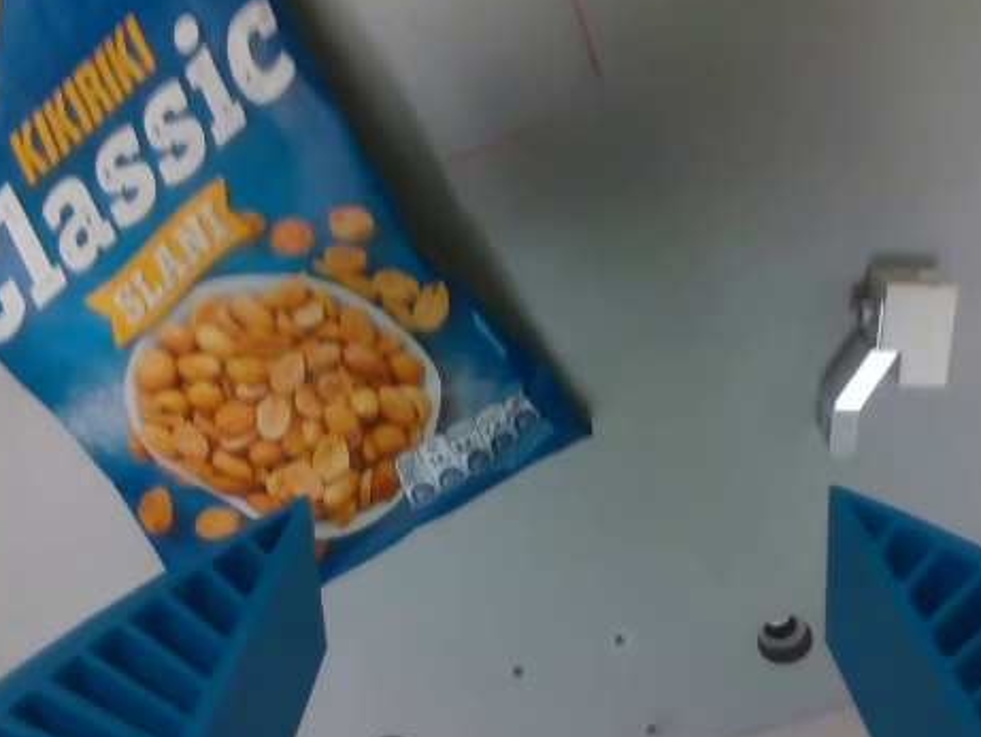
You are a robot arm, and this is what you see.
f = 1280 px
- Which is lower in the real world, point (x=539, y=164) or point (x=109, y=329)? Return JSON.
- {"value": "point (x=539, y=164)"}
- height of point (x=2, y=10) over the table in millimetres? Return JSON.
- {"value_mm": 30}
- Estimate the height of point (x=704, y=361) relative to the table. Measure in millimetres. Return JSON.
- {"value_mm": 0}
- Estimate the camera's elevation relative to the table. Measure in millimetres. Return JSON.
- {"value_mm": 371}
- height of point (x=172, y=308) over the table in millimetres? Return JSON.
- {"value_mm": 34}
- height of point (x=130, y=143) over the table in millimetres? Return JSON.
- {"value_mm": 34}
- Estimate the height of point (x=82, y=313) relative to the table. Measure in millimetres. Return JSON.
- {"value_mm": 29}
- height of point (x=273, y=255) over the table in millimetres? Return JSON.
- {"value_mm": 38}
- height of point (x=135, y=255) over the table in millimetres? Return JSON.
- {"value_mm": 33}
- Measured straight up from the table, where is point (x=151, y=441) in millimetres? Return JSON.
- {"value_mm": 22}
